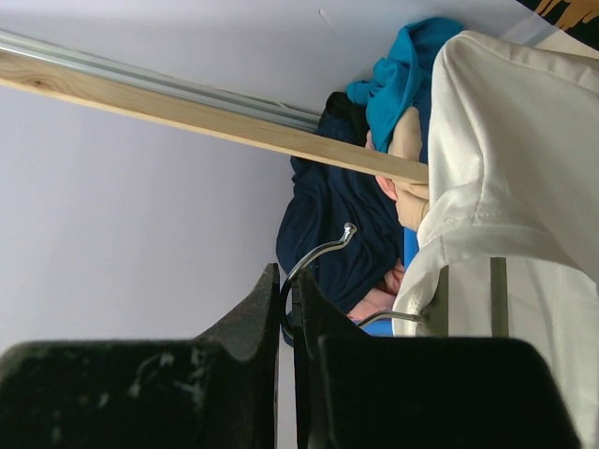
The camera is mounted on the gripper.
How far does the camera sit from the point at <479, 16> (centimeters)?
Answer:
~49.2 centimetres
What is the depth value of the point at <195, 139> (centimeters)?
Answer:
~70.5 centimetres
From this vantage point, how far off is the point at <178, 305> (centimeters)?
Answer:
~64.2 centimetres
Tell me the distance between the point at <259, 244> and the point at <479, 16>. Answer in centimeters.
Answer:
~50.5 centimetres
Say how far the point at <195, 139> is from the point at <491, 16>. Answer in centimeters.
Answer:
~52.2 centimetres
Distance of the point at <259, 244> from camera < 160 centimetres?
Answer:
yes
How much distance separates the camera from the point at <491, 16> (centimeters)?
Answer:
~48.9 centimetres
Please report the distance between the lens and the point at <170, 282>. Answer in centimeters.
Answer:
~64.4 centimetres
